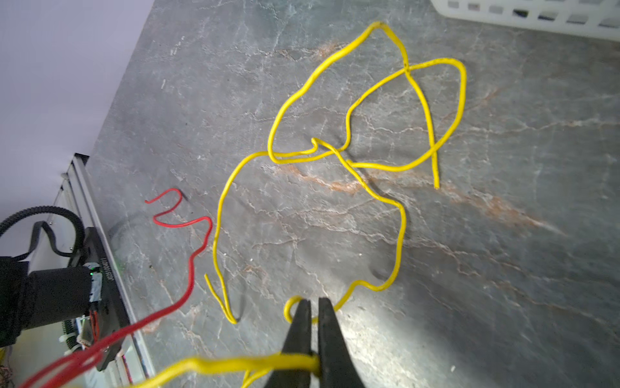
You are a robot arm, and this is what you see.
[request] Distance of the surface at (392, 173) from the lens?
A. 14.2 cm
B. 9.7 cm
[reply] A
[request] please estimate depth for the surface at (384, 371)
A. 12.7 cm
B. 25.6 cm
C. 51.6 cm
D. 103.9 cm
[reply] A
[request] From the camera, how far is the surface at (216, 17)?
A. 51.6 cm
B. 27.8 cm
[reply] B
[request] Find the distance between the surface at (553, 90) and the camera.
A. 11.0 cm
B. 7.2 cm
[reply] A
